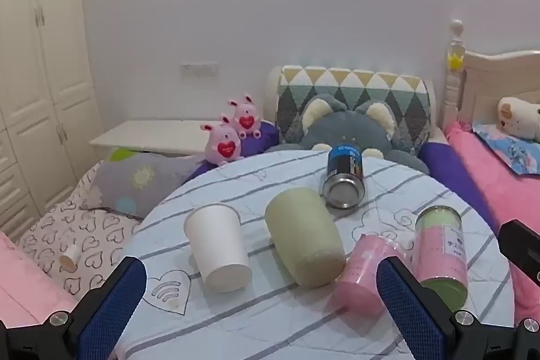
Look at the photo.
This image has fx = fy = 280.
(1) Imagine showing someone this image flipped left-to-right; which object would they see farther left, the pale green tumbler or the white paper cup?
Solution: the pale green tumbler
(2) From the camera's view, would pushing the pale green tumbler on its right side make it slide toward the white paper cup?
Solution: yes
